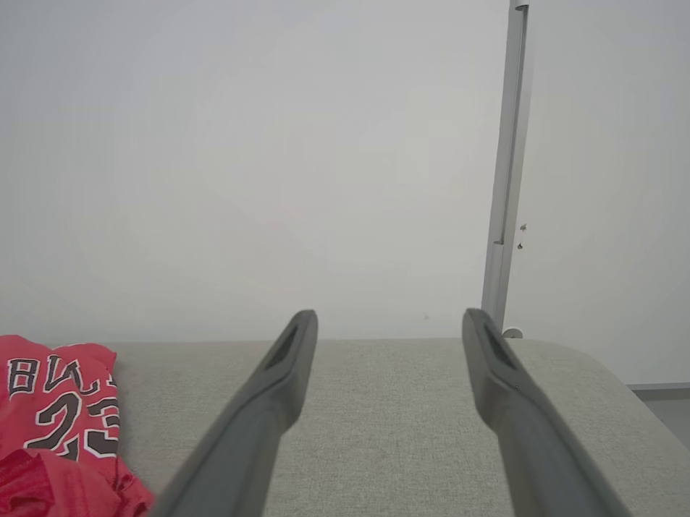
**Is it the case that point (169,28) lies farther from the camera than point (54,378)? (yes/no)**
yes

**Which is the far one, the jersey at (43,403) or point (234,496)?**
The jersey at (43,403), by depth.

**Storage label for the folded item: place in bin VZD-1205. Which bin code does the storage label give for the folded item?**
The label says the folded item goes in bin VZD-1205.

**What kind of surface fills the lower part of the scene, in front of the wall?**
A grey, fabric-like tabletop

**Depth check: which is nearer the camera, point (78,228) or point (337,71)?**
Should be point (337,71).

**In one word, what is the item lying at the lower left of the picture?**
Jersey

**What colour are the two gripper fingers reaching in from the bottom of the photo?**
Grey

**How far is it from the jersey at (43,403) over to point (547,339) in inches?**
Best guess: 31.6 in.

